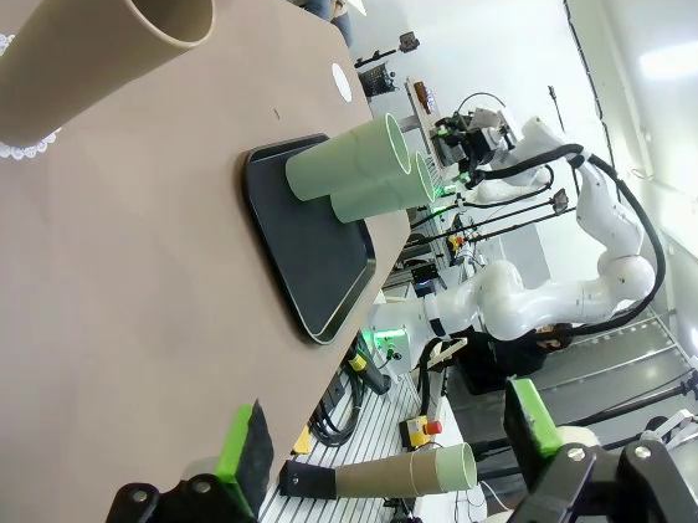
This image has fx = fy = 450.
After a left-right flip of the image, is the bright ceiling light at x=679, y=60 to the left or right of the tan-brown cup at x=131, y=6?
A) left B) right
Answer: A
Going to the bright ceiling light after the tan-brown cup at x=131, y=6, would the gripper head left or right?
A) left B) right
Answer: B
